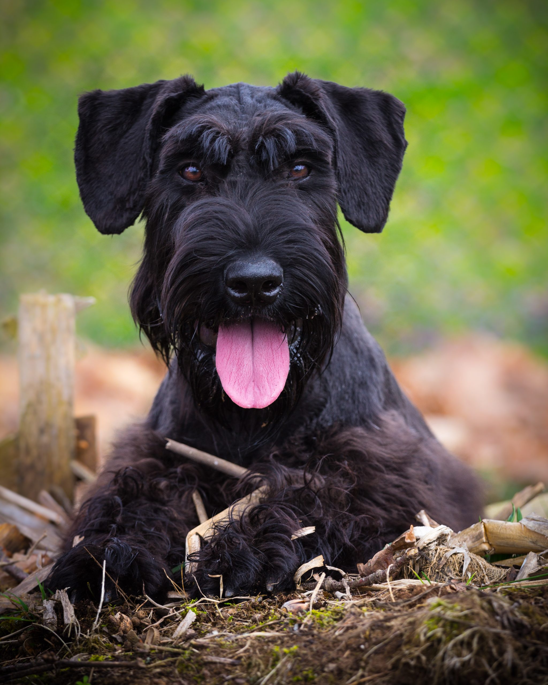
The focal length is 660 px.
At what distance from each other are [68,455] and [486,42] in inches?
382

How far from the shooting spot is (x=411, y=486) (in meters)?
2.87

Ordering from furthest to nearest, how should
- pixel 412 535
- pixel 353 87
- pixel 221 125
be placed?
pixel 353 87, pixel 221 125, pixel 412 535

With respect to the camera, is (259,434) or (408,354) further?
(408,354)

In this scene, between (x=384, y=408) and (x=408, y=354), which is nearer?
(x=384, y=408)

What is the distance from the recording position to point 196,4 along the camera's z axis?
33.7 ft

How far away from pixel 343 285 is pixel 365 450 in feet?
2.38

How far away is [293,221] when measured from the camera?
2.50m

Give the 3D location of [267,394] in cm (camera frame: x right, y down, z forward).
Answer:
(-2, 20, 260)

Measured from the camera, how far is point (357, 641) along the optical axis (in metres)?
1.73

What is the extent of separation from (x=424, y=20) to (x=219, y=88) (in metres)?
8.78

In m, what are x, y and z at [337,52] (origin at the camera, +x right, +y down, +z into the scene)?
(0.93, -4.22, 9.62)

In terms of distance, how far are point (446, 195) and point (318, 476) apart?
7.66m

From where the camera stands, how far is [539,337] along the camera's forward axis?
9086 millimetres

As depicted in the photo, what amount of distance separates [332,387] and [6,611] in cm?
161

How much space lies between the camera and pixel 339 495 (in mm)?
2658

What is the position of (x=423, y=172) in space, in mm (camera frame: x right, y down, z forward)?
(2137, -2420, 9422)

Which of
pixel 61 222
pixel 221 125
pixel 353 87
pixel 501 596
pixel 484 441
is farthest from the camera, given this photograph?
pixel 61 222

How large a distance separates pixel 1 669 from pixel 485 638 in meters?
1.31

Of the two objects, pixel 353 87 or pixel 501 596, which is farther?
pixel 353 87

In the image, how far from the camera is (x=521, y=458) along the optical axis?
700 cm

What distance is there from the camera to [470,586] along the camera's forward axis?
1978 mm

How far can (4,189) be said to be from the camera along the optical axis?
9.03m
